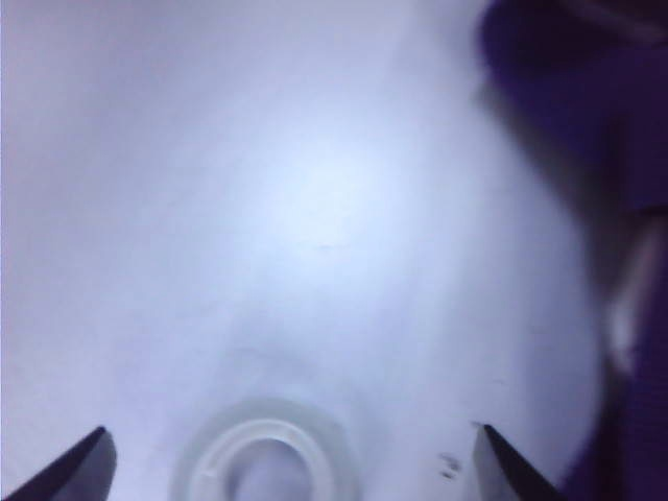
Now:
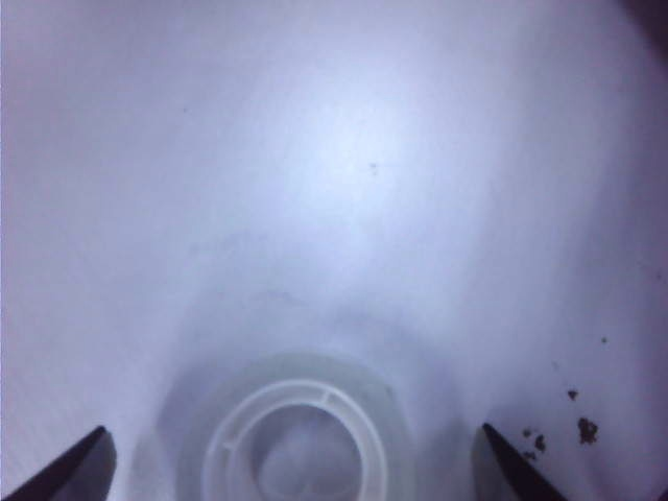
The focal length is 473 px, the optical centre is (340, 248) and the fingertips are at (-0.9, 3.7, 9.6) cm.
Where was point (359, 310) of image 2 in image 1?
[315, 365]
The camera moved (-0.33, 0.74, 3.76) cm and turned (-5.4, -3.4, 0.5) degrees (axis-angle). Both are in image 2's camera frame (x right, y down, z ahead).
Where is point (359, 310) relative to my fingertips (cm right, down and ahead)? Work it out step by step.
Match in image 1: (315, 365)
Lens distortion: small
Without the rotation = (315, 365) rotated by (5.4, 3.4, -0.5) degrees = (344, 319)
Disparity in x = 344 - 359 = -15 px
Pixels from centre = 344 - 340 = 4 px
Depth = (focal length × move right - pixels from centre × move ahead) / disparity = (473 × (-0.33) - 4 × 3.76) / (-15) = (-156.09 - 15.04) / (-15) = -171.13 / (-15) = 11.4 cm
Right of the camera = (x - centre x) × depth / focal length = (359 - 340) × 11.4 / 473 = 0.5 cm
Down from the camera = (y - centre y) × depth / focal length = (310 - 248) × 11.4 / 473 = 1.5 cm
From the fingertips = (right, down, depth) - fingertips = (0.5, 1.5, 11.4) - (-0.9, 3.7, 9.6) = (1.4, -2.2, 1.8) cm
Would the fingertips close on that exact spot? no
